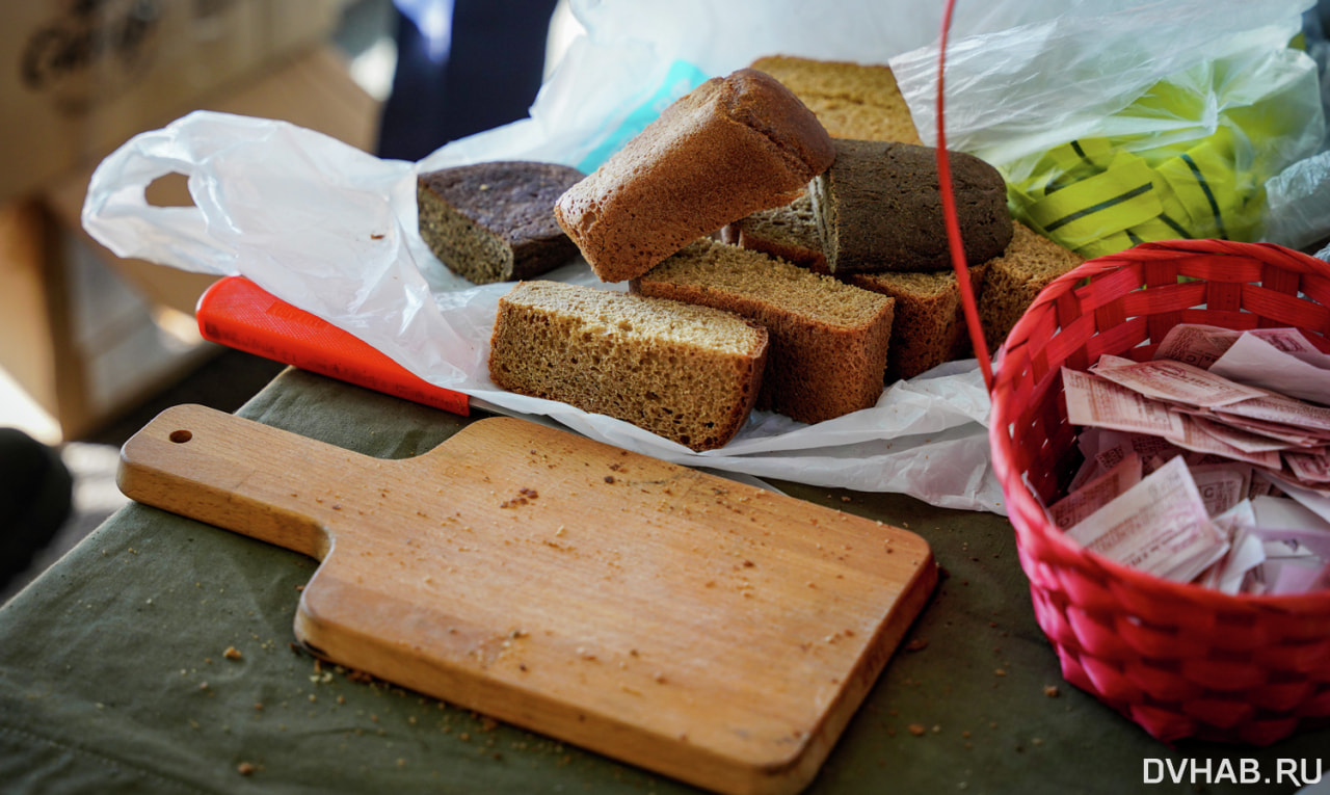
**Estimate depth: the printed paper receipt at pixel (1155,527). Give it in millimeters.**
494 mm

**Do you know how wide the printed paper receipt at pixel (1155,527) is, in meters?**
0.038 m

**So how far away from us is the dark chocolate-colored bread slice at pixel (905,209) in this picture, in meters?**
0.640 m

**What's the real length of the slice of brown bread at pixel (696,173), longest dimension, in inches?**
4.8 in

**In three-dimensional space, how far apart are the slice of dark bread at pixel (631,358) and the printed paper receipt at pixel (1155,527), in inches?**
8.9 in

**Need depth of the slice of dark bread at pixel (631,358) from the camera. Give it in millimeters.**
606 mm

